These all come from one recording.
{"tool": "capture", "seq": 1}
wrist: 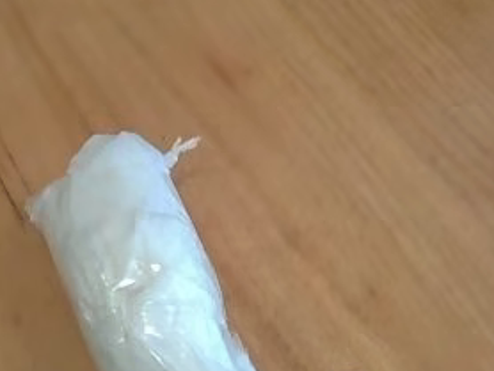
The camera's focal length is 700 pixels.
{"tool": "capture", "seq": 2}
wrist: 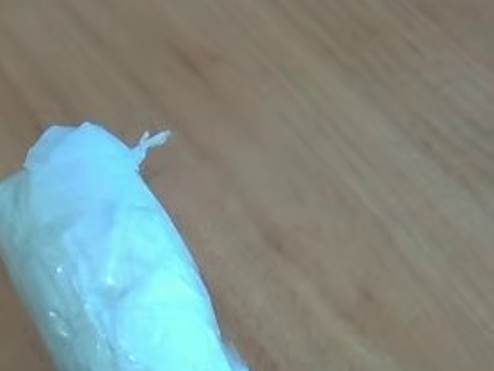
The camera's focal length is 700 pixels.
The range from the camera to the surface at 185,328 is 167 mm.
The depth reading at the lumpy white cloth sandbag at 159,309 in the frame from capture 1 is 194 mm.
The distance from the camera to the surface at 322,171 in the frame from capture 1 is 275 mm.
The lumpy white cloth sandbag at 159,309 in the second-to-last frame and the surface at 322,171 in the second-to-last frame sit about 105 mm from each other.
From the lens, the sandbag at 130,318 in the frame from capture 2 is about 164 mm away.
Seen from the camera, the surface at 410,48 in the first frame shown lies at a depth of 310 mm.
